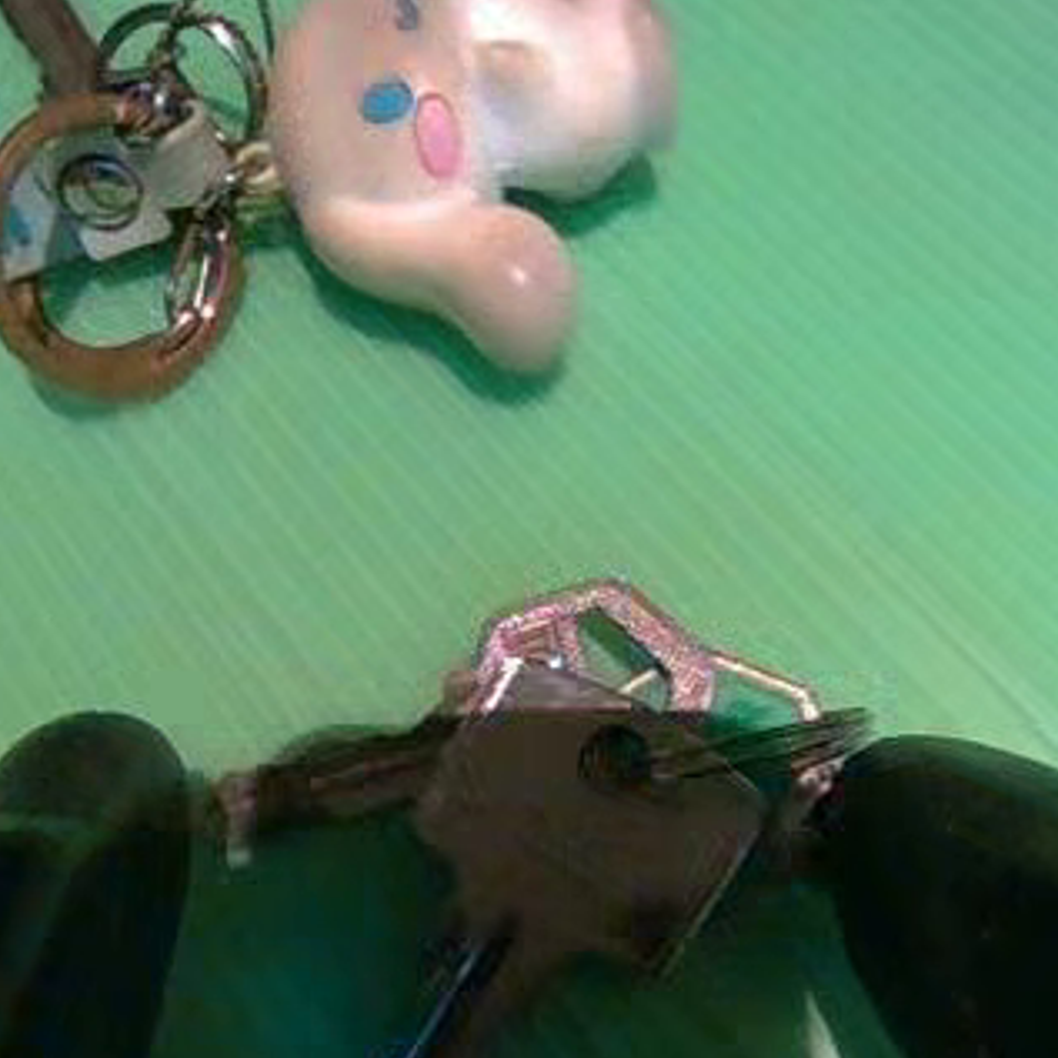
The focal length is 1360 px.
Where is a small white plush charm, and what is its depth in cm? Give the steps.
Pixel: (452, 71)
Edge pixels: (307, 6), (614, 175)
Span in pixels = √((614 - 307)² + (175 - 6)²) = 350 px
Real span ≈ 3.4 cm
Distance = focal length · real span / span in pixels = 1360 · 3.4 / 350 = 13.2 cm
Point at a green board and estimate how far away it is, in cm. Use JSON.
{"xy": [992, 388], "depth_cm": 13.4}
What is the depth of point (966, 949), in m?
0.081
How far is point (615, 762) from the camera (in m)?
0.110
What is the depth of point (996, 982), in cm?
7.7
